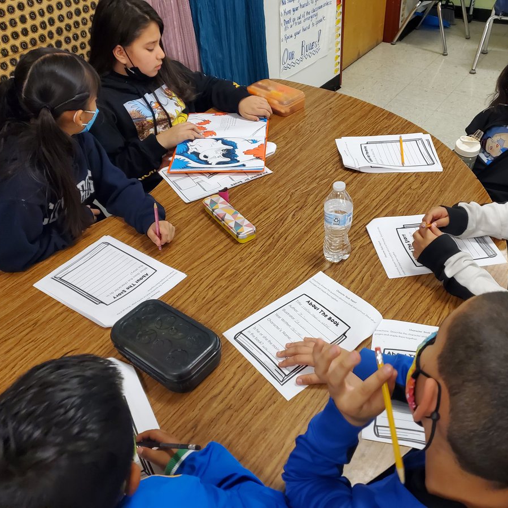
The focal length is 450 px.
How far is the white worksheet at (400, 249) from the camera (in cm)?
109.9
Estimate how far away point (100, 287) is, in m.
1.035
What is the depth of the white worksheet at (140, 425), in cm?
80.2
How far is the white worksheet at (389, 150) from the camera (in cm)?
140.6
